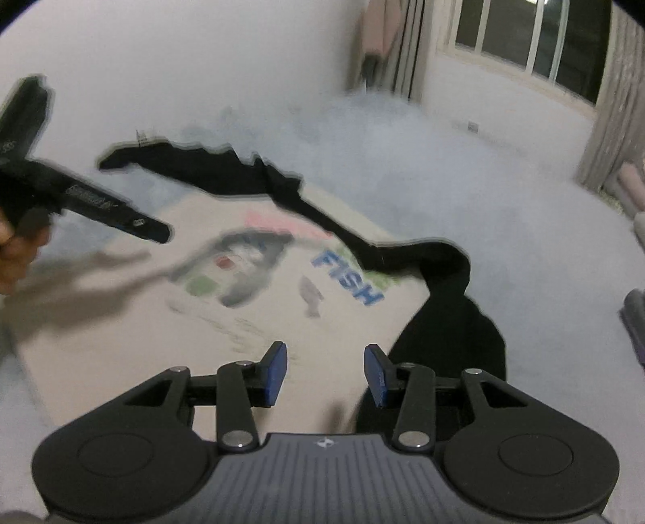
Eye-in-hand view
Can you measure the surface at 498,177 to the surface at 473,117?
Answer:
1.778 m.
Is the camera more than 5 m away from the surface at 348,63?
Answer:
Nope.
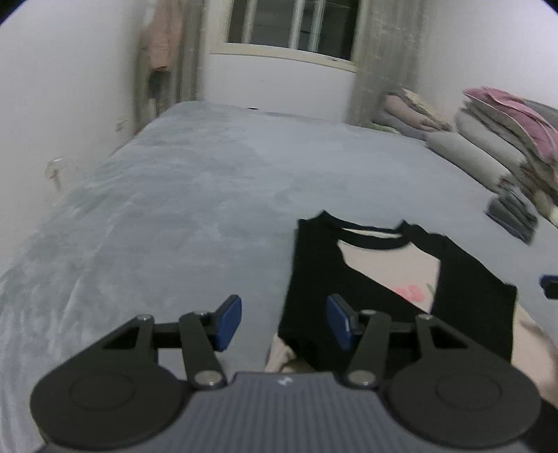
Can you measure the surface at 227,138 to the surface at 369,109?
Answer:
2.067 m.
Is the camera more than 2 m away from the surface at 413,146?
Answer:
Nope.
